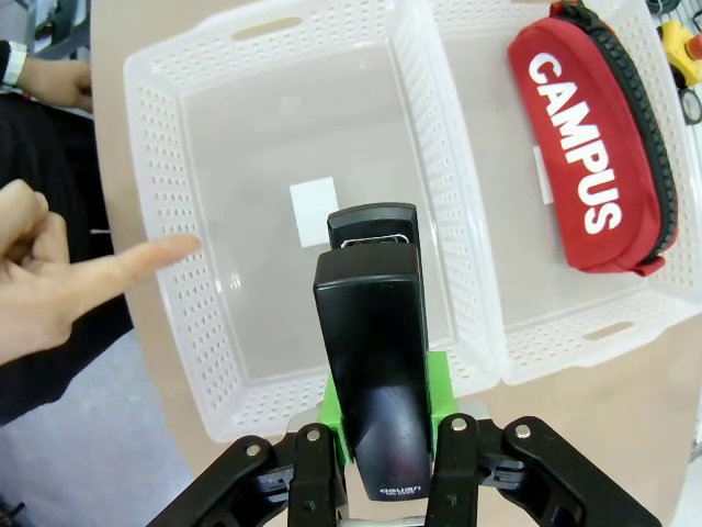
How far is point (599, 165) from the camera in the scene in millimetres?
260

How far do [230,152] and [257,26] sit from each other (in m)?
0.105

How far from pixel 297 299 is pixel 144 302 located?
0.143m

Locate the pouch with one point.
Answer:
(587, 154)

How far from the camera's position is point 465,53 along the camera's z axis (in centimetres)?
29.7

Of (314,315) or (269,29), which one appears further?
(314,315)

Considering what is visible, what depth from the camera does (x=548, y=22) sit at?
0.226m

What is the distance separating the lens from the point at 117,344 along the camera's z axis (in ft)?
4.166

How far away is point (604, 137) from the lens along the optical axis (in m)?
0.244

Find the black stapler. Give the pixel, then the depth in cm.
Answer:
(373, 363), 10.5 cm

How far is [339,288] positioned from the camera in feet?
0.317

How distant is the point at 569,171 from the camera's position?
283 millimetres

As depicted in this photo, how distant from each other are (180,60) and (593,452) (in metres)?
0.542

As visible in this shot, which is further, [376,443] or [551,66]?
[551,66]

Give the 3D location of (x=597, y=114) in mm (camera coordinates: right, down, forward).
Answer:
(179, -114, 239)

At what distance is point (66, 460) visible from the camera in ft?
4.413

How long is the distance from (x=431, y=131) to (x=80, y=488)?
2082 mm

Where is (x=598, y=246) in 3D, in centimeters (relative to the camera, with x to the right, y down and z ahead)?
(18.9, -1.8, 26.7)

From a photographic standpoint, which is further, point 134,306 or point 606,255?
point 134,306
